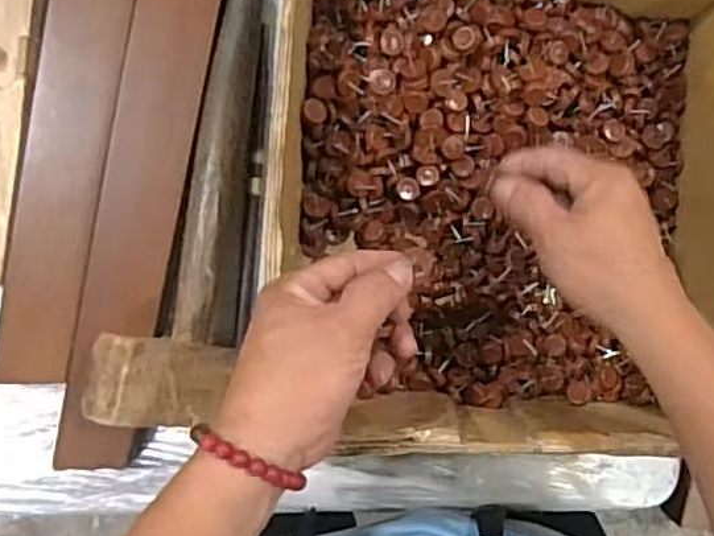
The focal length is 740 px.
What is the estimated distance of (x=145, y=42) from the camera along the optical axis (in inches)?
20.67

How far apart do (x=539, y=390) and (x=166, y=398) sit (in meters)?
0.244

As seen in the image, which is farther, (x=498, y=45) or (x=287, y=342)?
(x=498, y=45)

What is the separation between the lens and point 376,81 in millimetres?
502

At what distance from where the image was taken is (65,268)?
525mm

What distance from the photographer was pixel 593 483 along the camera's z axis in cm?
54.8

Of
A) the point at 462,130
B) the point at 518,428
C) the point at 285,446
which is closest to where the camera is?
the point at 285,446

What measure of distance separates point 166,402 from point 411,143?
0.229 metres

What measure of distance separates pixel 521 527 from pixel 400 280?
0.820 ft

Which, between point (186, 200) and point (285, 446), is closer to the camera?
point (285, 446)

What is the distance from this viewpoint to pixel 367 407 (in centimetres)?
48.4

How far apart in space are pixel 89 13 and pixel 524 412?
0.391 metres

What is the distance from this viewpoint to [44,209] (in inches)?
20.80

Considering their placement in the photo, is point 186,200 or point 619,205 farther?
point 186,200

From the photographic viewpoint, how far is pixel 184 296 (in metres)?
0.512

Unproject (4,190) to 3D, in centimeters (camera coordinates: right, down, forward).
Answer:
(-22.3, -4.9, 52.9)

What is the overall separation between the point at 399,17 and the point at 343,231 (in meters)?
0.150

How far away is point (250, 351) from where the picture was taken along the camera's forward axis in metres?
0.361

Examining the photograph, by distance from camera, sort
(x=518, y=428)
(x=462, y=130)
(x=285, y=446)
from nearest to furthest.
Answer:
(x=285, y=446)
(x=518, y=428)
(x=462, y=130)

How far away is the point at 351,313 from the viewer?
1.176ft

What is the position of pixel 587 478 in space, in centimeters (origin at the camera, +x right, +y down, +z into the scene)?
(17.9, 16.2, 54.8)

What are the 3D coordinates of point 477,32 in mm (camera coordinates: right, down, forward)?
(82, -157, 494)

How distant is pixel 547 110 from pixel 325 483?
12.20 inches
